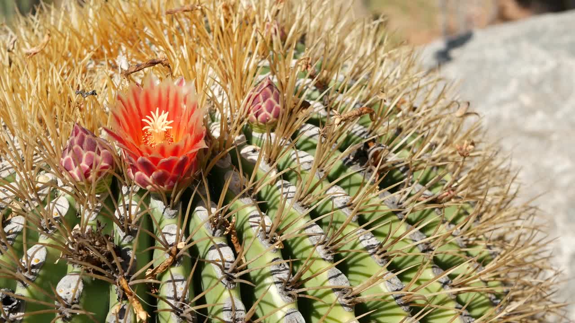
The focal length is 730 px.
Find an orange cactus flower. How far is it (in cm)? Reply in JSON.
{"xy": [158, 133], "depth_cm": 32.5}
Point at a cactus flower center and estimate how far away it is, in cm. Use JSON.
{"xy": [157, 128], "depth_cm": 32.3}
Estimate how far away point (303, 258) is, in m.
0.330
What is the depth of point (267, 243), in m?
0.324
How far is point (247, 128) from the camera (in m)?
0.366
